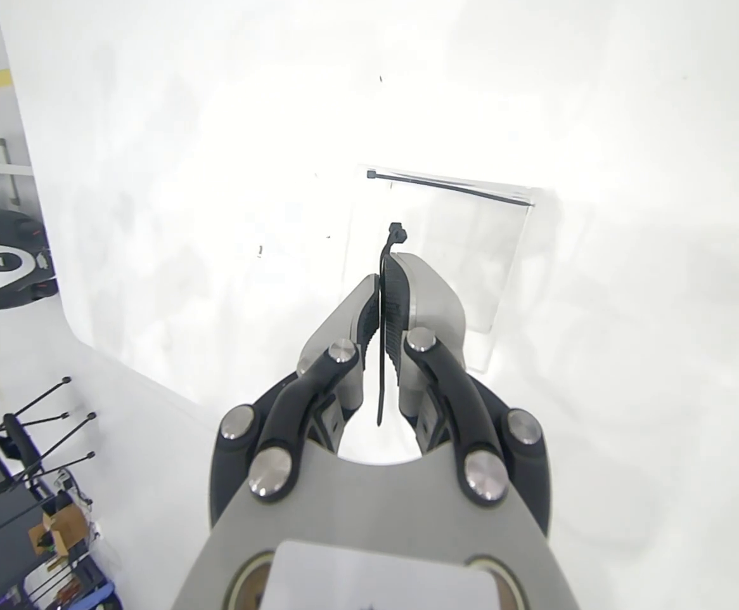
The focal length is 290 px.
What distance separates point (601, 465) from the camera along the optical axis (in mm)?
171

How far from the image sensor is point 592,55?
0.370 ft

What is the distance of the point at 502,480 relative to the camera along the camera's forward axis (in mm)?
57

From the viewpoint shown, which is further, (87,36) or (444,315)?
(87,36)

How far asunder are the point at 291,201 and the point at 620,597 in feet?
1.126

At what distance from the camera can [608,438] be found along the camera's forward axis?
16.4 centimetres

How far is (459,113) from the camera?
0.145m

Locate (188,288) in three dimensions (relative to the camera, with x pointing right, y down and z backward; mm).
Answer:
(-196, -21, -316)

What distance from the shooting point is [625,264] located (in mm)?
134

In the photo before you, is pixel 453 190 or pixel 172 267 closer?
pixel 453 190

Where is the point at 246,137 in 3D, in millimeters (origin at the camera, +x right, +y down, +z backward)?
(-100, -138, -219)

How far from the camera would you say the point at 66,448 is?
3092 mm

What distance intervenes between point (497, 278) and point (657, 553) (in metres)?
0.180

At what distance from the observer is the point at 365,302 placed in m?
0.109

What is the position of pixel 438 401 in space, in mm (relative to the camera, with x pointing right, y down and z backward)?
(18, 24, -74)

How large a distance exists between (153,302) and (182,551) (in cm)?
312.2

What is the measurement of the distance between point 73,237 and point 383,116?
1.613 ft

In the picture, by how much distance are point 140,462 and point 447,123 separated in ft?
10.593

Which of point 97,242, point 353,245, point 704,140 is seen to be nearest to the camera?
point 704,140

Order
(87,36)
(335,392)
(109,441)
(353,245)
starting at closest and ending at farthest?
(335,392)
(353,245)
(87,36)
(109,441)

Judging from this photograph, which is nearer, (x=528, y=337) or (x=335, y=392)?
(x=335, y=392)

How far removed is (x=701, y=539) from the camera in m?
0.158

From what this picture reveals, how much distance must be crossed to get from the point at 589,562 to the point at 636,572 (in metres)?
0.024
